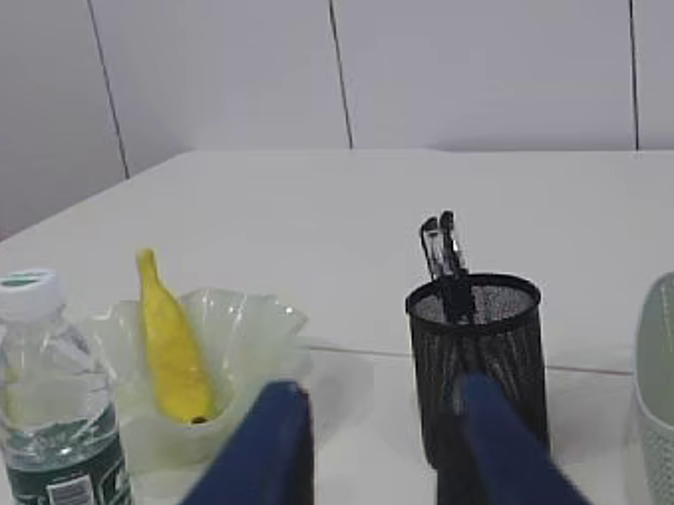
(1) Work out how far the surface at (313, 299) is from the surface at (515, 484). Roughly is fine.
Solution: ~82 centimetres
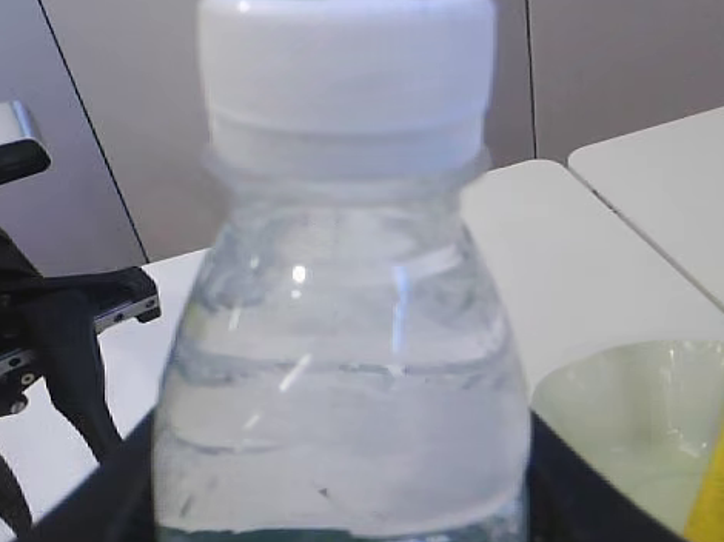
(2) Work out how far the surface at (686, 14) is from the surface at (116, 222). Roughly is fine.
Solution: ~109 centimetres
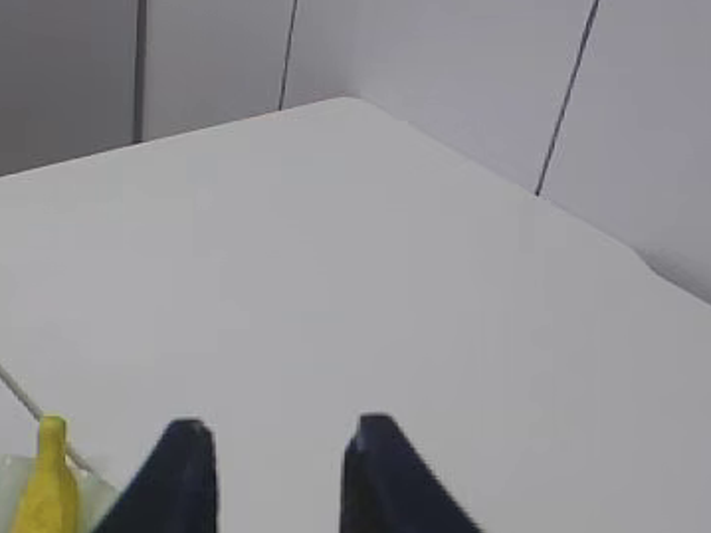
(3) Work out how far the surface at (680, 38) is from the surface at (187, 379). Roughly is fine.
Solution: ~55 centimetres
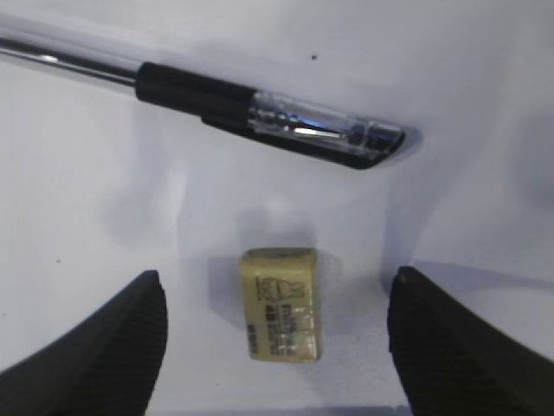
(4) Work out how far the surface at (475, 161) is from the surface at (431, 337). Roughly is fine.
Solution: ~5 centimetres
